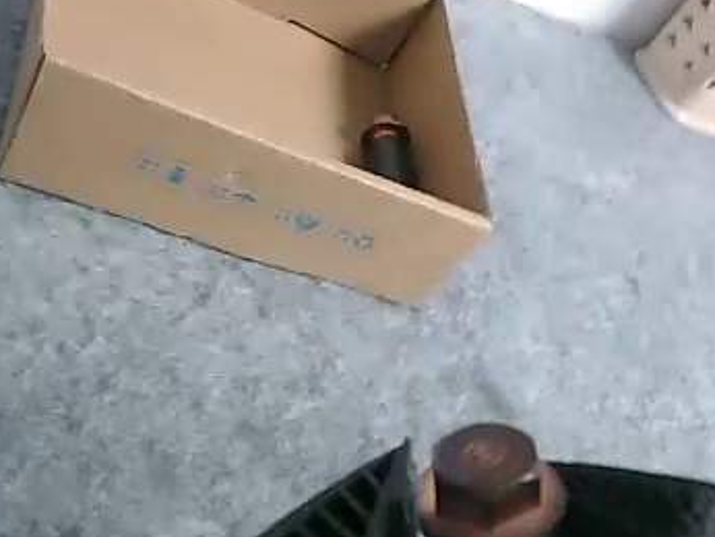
Q: what is distance of point column 96, row 244 to the camera
Roughly is fine.
A: 29 centimetres
Q: Compute the depth of the copper-headed bolt @ column 484, row 471 in camera coordinates. Roughly is fine.
A: 12 centimetres
Q: Point column 315, row 399 is how far from the camera? Roughly is fine.
A: 30 centimetres
Q: In the actual world, point column 269, row 488 is how far from the copper-headed bolt @ column 484, row 471? Roughly is fine.
A: 16 centimetres
Q: Depth to point column 83, row 527, please. Roughly is fine.
A: 24 centimetres
Q: Can you tell me which is farther away, point column 536, row 317 or point column 583, row 91?
A: Point column 583, row 91
Q: Tell me the distance between point column 96, row 244 and point column 83, row 527. Roughly is fine.
A: 9 centimetres
Q: How far is point column 263, row 207 from me, looking through this camera? Roughly is fine.
A: 30 centimetres
